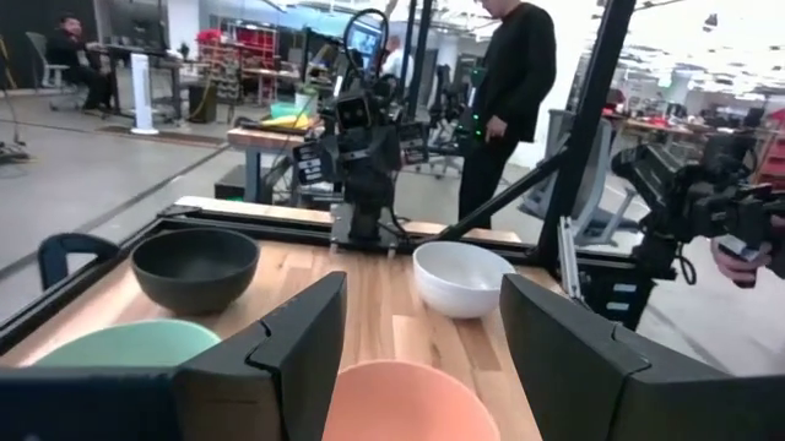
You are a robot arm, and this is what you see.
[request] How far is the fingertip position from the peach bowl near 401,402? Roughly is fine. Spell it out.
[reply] Twenty-nine centimetres.
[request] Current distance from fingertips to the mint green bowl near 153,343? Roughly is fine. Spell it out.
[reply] Thirty-six centimetres.
